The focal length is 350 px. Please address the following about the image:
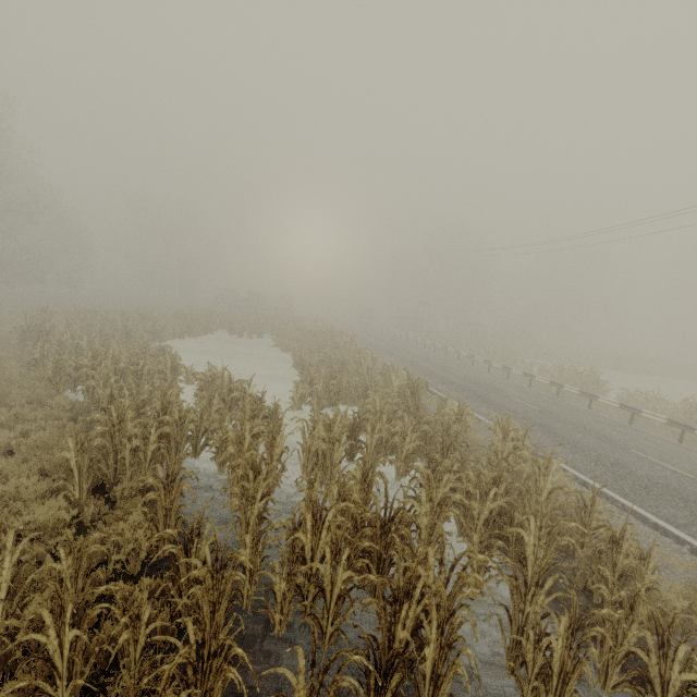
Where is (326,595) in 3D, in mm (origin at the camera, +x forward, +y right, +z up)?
(4449, -285, -3149)

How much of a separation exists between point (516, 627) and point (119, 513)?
6.26 metres

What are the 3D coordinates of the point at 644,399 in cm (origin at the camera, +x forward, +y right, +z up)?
(1839, 1560, -267)

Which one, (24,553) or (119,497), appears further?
(119,497)

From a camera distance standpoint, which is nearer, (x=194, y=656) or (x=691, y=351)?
(x=194, y=656)

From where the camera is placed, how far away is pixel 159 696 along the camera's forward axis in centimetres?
244

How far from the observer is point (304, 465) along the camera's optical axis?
8414 millimetres

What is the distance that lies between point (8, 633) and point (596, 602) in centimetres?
813

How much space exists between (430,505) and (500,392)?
46.1ft

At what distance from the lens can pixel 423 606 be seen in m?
4.18

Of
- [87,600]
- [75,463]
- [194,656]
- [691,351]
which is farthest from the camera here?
[691,351]

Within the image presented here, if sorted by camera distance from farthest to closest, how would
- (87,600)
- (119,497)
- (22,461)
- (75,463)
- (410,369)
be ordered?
1. (410,369)
2. (22,461)
3. (119,497)
4. (75,463)
5. (87,600)

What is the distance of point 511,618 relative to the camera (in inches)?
175

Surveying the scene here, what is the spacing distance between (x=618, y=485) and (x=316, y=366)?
1386 cm

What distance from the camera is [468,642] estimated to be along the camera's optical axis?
16.2ft

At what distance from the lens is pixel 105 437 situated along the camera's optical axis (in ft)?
22.9

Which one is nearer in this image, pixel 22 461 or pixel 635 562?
pixel 635 562

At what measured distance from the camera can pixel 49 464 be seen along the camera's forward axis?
7359 millimetres

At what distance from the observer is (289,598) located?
4574 millimetres
